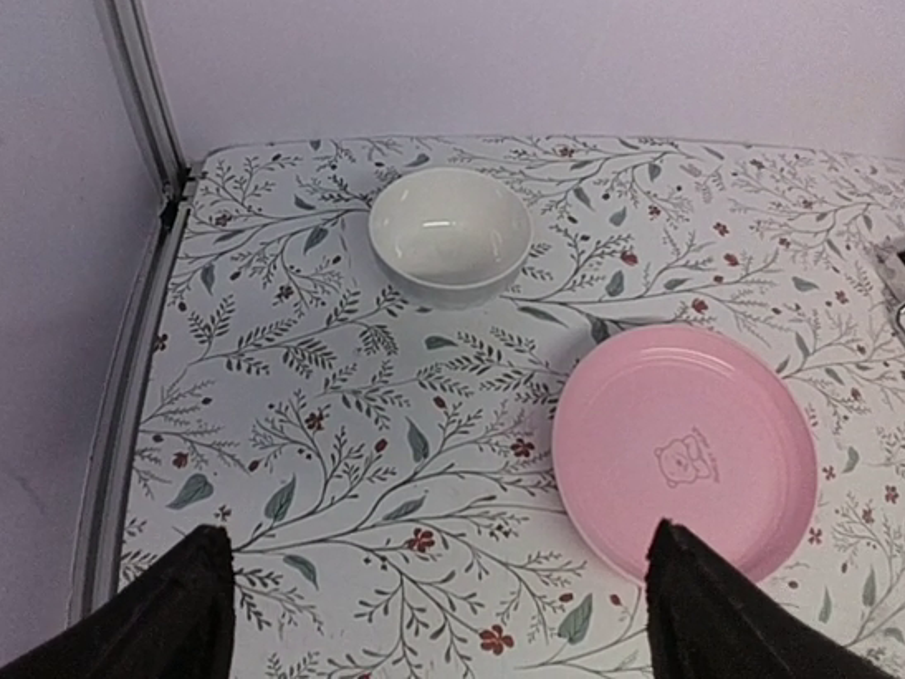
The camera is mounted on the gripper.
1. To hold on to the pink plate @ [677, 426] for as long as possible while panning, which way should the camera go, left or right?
Right
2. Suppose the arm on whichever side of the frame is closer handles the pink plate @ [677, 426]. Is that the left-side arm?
No
